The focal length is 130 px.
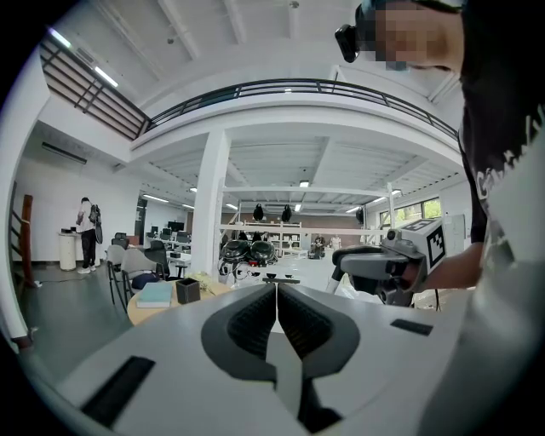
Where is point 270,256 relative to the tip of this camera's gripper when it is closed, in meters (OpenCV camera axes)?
(-0.042, 0.378, 1.300)

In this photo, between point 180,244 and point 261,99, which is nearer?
point 261,99

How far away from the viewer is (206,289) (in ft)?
2.216

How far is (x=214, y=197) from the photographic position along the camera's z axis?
1354mm

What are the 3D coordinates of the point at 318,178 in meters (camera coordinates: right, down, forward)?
(1.108, -0.981, 2.959)

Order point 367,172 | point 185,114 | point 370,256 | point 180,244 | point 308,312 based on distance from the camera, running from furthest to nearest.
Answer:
point 180,244 > point 367,172 > point 185,114 > point 370,256 > point 308,312

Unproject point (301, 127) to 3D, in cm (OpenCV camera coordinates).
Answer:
(33.4, -110.8, 134.8)

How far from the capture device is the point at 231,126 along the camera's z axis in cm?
138.1

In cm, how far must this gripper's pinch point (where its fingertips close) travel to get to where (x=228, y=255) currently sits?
135.7

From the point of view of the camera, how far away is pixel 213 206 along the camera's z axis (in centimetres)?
134.9

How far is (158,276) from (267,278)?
1463 millimetres

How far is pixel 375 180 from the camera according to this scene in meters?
2.896

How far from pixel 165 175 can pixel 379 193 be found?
4681 millimetres

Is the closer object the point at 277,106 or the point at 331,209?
the point at 277,106

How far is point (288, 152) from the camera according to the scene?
2.278 m

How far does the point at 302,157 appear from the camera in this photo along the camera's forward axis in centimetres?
240.5

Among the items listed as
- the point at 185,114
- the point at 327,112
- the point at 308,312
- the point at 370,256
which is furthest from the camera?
the point at 185,114

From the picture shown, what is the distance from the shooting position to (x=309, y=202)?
1841 mm

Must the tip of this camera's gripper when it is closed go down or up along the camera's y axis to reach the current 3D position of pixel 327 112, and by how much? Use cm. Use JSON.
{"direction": "up", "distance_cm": 135.7}

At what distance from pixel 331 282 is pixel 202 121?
2304mm

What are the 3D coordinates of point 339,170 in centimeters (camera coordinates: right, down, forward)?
(156.0, -113.5, 274.6)

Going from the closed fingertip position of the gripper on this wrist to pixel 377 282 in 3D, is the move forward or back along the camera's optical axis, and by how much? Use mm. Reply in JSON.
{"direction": "forward", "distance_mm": 66}

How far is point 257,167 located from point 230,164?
2.059 ft

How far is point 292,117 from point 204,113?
1221 mm

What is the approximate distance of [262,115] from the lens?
1.345 metres

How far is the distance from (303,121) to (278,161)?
1346 mm

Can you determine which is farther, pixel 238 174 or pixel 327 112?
pixel 238 174
